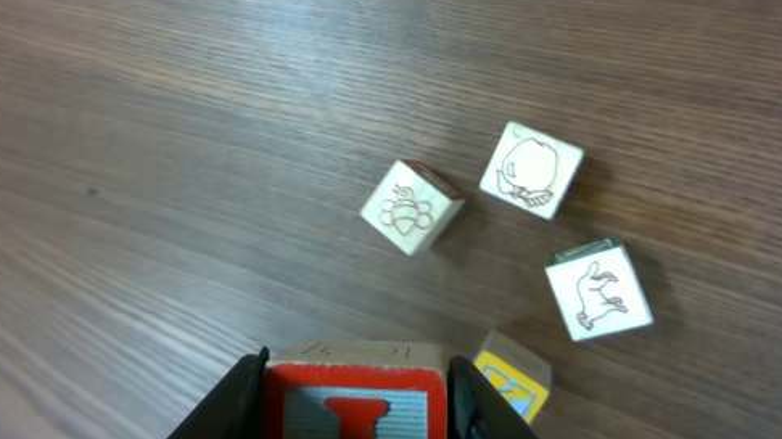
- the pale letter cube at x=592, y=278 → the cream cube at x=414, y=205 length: 0.07 metres
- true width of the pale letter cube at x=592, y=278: 0.03 metres
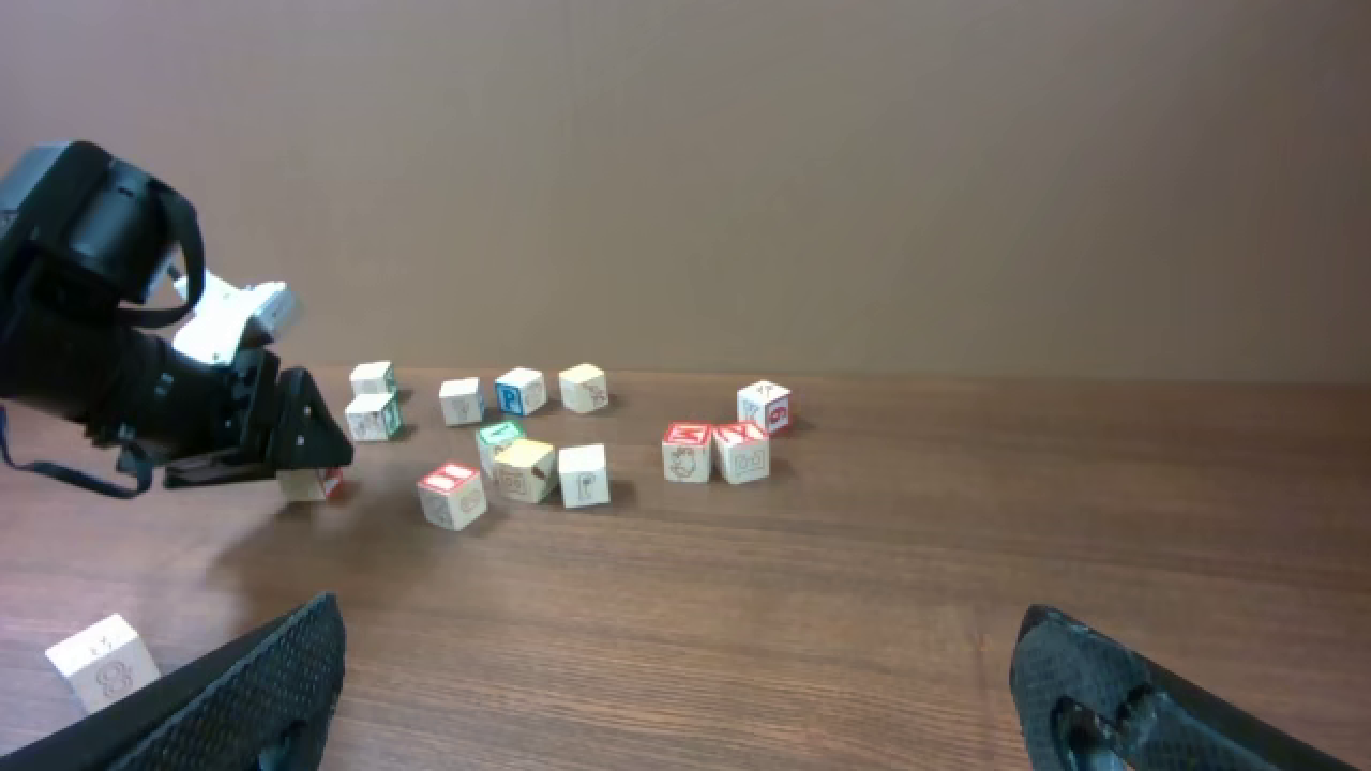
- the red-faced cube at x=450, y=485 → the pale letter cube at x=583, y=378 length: 0.17 metres
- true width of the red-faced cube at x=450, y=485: 0.04 metres
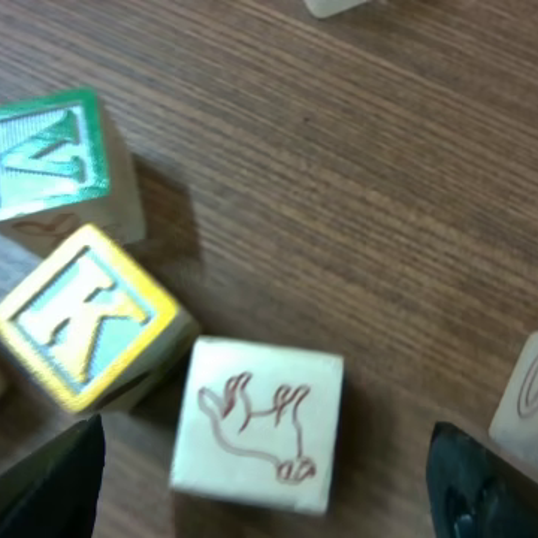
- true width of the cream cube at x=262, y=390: 0.03 metres
